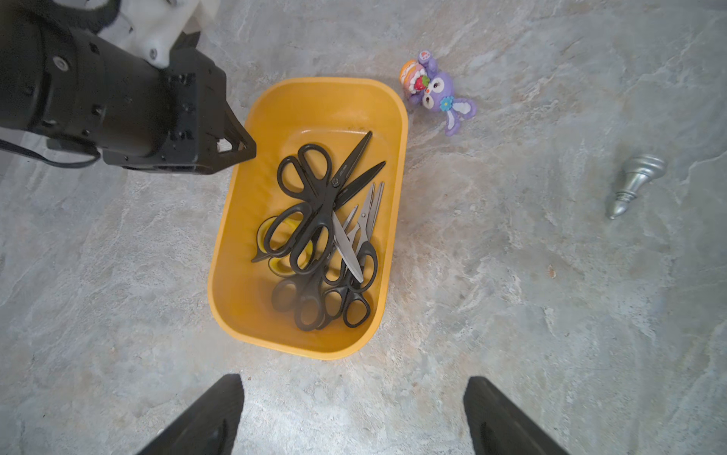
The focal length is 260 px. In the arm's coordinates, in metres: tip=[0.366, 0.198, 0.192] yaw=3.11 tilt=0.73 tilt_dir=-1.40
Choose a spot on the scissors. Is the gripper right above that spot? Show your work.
Scissors: pixel (319, 193)
Going straight down, the gripper lands at: (384, 336)
Gap right in the picture ≈ -0.073 m
Gap up in the picture ≈ 0.149 m
Picture right, in the arm's axes = (cos(yaw), sin(yaw)) = (cos(3.11), sin(3.11)) = (-1.000, 0.032)
Picture up, in the arm's axes = (-sin(yaw), cos(yaw)) = (-0.032, -1.000)
Move = gap right · picture right + gap up · picture up = -0.073 · (-1.000, 0.032) + 0.149 · (-0.032, -1.000) = (0.068, -0.151) m
Goal = tip + move = (0.366, 0.198) + (0.068, -0.151) = (0.434, 0.047) m
Length of the move = √(0.068² + (-0.151)²) = 0.166 m
Lined up (within 0.02 m)? 0.166 ≥ 0.02, so no
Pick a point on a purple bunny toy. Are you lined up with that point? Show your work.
Purple bunny toy: pixel (437, 98)
Going straight down, the gripper lands at: (384, 336)
Gap right in the picture ≈ 0.066 m
Gap up in the picture ≈ 0.235 m
Picture right, in the arm's axes = (cos(yaw), sin(yaw)) = (cos(3.11), sin(3.11)) = (-1.000, 0.032)
Picture up, in the arm's axes = (-sin(yaw), cos(yaw)) = (-0.032, -1.000)
Move = gap right · picture right + gap up · picture up = 0.066 · (-1.000, 0.032) + 0.235 · (-0.032, -1.000) = (-0.074, -0.233) m
Goal = tip + move = (0.366, 0.198) + (-0.074, -0.233) = (0.292, -0.035) m
Length of the move = √((-0.074)² + (-0.233)²) = 0.244 m
Lined up (within 0.02 m)? 0.244 ≥ 0.02, so no
